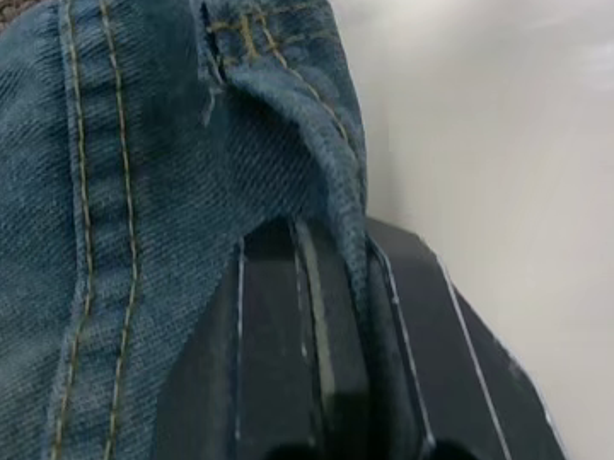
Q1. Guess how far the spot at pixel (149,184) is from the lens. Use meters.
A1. 0.103 m.

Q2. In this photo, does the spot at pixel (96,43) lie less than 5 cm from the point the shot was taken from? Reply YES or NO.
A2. NO.

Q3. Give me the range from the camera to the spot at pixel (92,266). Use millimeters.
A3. 98 mm.

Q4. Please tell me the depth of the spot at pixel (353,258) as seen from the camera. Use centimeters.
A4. 7.4 cm.

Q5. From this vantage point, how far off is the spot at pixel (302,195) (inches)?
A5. 3.7 in.

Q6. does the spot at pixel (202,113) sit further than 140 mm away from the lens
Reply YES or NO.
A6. NO.

